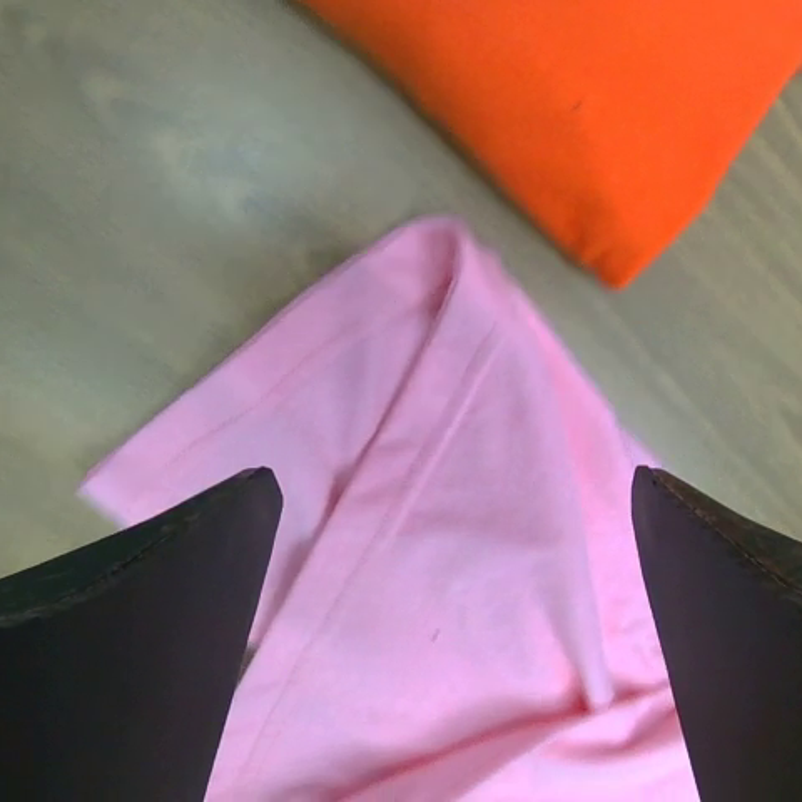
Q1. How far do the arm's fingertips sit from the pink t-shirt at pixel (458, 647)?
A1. Around 14.2 centimeters.

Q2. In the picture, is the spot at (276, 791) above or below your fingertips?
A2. Below.

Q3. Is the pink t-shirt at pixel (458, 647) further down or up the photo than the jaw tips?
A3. Down.

